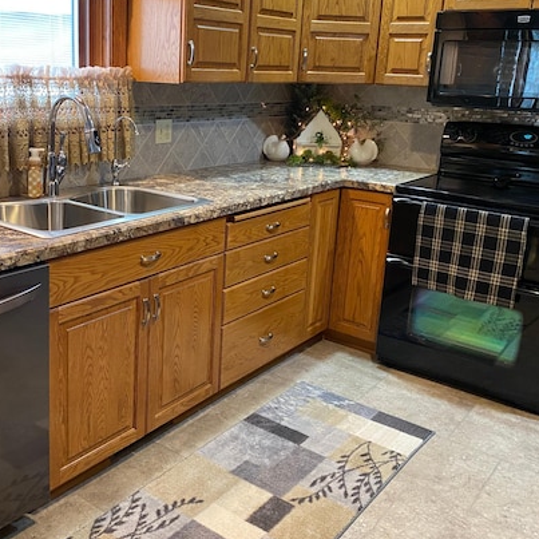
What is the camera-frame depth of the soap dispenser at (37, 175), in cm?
251.2
